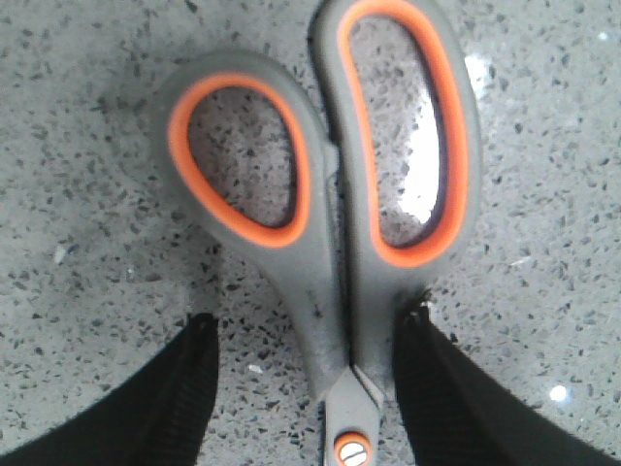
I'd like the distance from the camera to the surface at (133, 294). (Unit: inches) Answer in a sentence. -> Measured from the camera, the surface at (133, 294) is 5.3 in away.
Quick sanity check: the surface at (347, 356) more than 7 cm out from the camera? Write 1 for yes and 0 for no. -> 1
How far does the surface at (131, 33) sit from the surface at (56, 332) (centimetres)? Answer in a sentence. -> The direct distance between the surface at (56, 332) and the surface at (131, 33) works out to 8.5 cm.
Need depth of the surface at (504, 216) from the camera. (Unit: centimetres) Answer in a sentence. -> The camera is separated from the surface at (504, 216) by 12.8 cm.
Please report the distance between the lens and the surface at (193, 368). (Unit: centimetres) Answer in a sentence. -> Relative to the camera, the surface at (193, 368) sits at a depth of 8.9 cm.
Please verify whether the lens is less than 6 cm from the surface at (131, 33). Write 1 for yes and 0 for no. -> 0
